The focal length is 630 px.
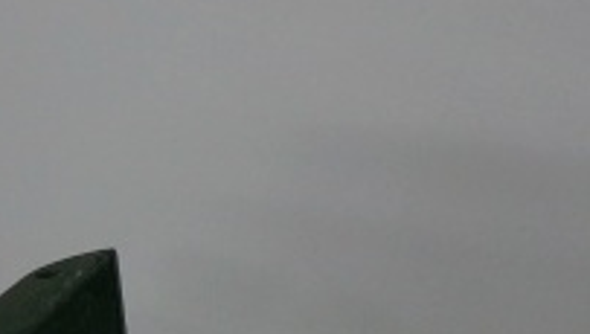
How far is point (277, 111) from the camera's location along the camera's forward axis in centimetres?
16.7

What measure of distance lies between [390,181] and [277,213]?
27mm

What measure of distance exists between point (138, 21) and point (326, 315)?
0.389 feet

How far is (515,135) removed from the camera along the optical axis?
0.500 ft

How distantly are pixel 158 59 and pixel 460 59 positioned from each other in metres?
0.085

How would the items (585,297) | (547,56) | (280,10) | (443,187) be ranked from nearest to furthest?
(585,297)
(443,187)
(547,56)
(280,10)

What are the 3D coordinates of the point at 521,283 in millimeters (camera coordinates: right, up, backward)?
(47, -24, -125)

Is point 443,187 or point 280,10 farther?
point 280,10

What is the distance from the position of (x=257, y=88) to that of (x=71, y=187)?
5.4cm

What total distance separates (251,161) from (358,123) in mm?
29

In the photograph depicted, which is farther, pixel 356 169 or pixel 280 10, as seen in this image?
pixel 280 10

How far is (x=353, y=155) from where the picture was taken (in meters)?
0.154

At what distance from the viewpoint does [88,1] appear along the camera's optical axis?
0.213 metres

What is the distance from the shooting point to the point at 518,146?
15.0cm

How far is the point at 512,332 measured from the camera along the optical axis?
0.389ft

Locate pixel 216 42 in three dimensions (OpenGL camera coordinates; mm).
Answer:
(-22, 36, -190)

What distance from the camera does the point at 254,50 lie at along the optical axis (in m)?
0.186

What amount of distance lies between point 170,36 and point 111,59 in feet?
0.059

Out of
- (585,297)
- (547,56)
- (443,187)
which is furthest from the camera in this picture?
(547,56)

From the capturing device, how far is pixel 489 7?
0.188m

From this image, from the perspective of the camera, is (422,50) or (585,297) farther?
(422,50)

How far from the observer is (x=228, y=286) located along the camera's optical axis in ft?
0.435

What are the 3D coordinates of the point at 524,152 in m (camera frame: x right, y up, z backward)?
(0.055, 0.004, -0.148)
